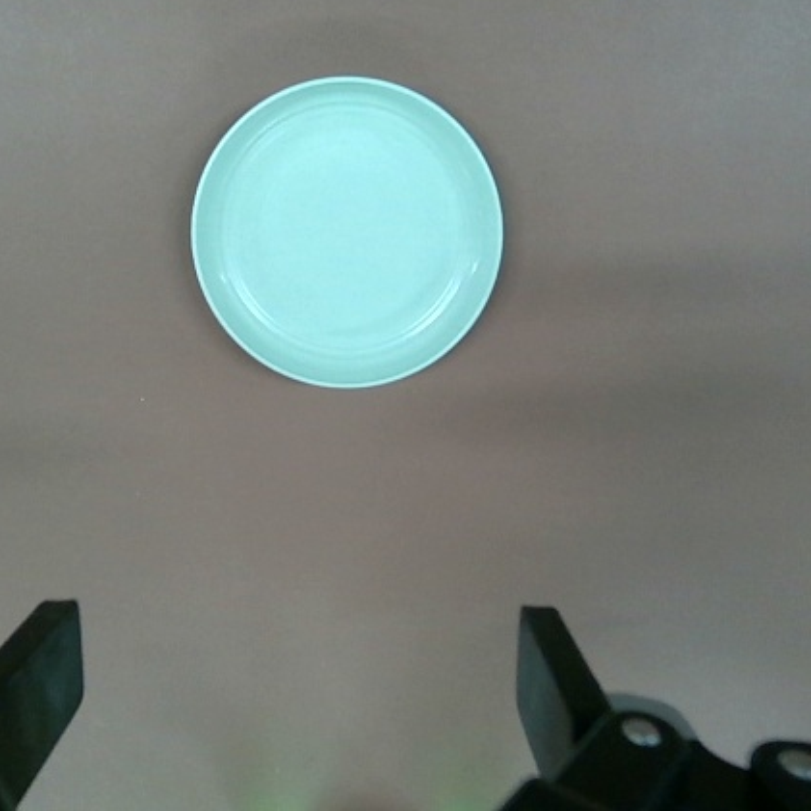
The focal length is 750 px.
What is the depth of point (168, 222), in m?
0.494
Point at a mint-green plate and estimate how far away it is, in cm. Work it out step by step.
Pixel: (347, 232)
Endpoints: (191, 233), (501, 233)
Apparent span = 501 - 191 = 310 px
True span: about 19.8 cm
Distance from the camera = focal length * true span / apparent span = 750 * 19.8 / 310 = 47.9 cm
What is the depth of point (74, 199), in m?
0.488
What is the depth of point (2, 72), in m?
0.464
